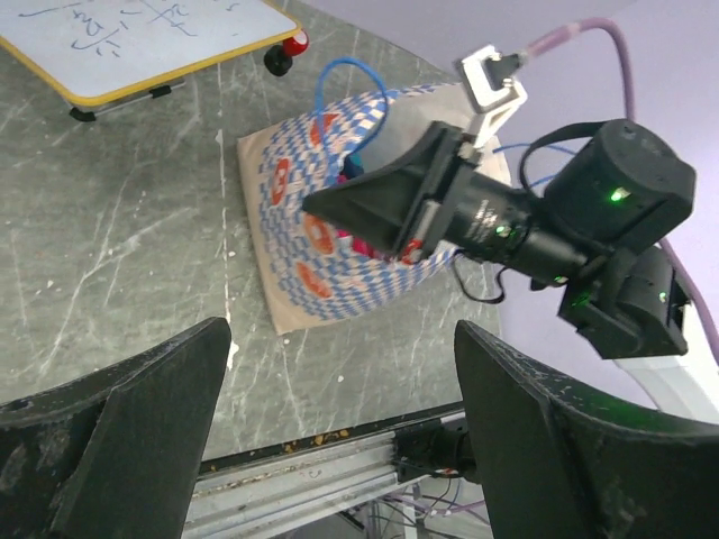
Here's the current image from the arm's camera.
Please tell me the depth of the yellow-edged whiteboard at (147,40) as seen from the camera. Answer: ~453 mm
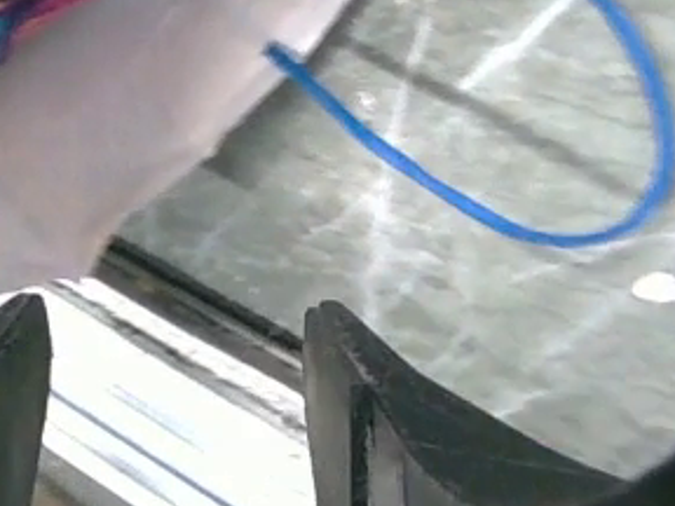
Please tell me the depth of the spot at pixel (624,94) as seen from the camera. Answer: ~269 mm
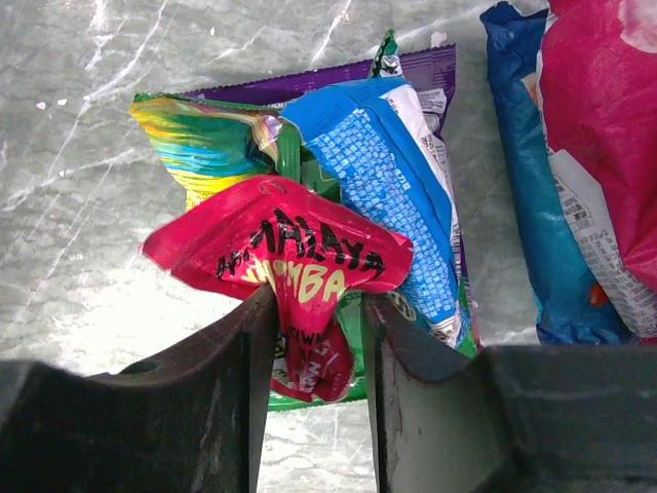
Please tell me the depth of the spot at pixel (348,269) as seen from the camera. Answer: ~124 mm
